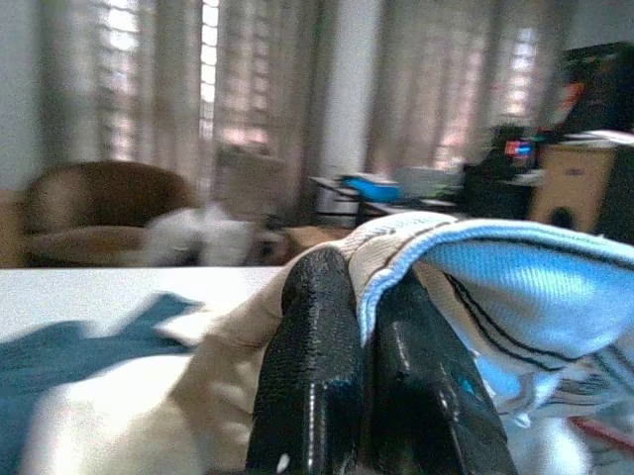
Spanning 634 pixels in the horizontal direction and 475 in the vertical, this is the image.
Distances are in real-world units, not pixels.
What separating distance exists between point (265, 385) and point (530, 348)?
2.38 inches

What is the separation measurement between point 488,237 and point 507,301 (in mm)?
15

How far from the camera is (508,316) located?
8.3 cm

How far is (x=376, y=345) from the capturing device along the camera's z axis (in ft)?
0.212

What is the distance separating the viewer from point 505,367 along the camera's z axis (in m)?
0.094

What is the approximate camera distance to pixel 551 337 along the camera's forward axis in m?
0.084

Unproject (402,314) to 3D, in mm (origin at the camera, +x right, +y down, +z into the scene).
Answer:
(13, 13, 66)

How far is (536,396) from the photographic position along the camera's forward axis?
0.098m

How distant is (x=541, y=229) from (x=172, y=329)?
0.464m

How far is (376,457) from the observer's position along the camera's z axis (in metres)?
0.064

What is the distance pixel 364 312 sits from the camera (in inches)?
2.68

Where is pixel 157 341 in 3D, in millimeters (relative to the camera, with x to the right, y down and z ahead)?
(-189, 121, 465)

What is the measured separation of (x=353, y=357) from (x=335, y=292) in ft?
0.047

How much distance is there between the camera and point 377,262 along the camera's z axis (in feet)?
0.247

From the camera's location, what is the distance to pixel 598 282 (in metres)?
0.076

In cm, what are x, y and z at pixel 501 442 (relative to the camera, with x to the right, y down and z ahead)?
(2.7, 3.0, 5.9)
